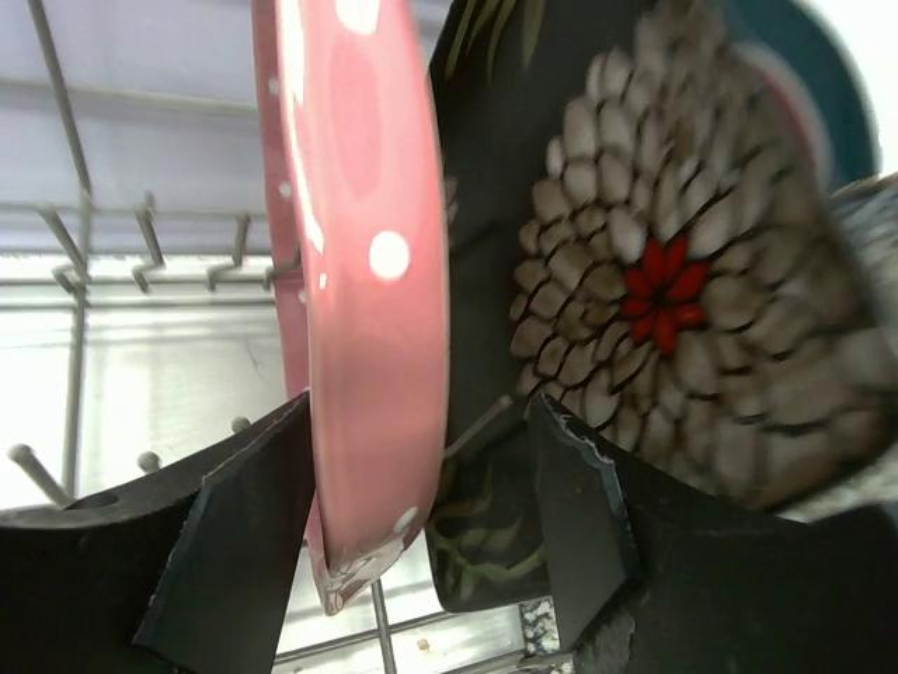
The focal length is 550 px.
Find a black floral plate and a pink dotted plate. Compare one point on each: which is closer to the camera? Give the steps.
Black floral plate: pixel (660, 268), depth ~ 12.9 cm
Pink dotted plate: pixel (358, 211), depth ~ 8.3 cm
Comparison: 8.3 < 12.9
Closer: pink dotted plate
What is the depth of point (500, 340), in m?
0.192
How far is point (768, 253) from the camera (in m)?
0.098
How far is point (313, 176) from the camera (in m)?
0.080
